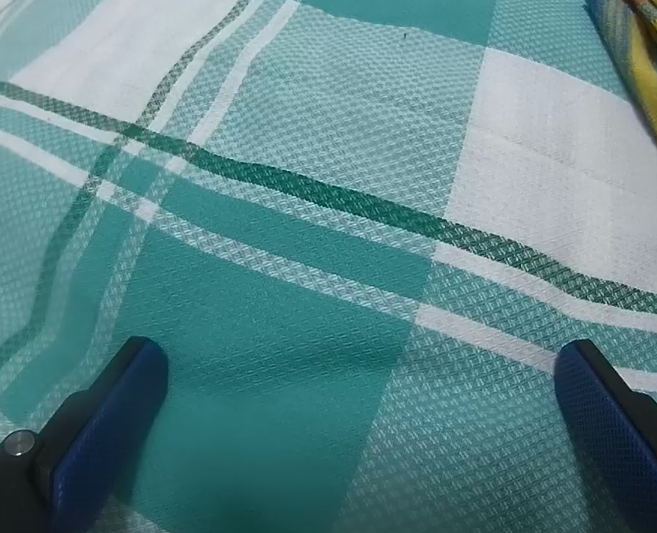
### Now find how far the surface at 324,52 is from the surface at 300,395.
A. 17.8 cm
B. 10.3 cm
B

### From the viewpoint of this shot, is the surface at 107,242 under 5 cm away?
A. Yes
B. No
B

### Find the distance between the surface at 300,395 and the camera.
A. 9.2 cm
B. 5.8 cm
A

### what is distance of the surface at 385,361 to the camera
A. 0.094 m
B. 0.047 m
A

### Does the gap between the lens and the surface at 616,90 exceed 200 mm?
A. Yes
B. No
B

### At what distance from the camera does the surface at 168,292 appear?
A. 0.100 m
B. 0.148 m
A

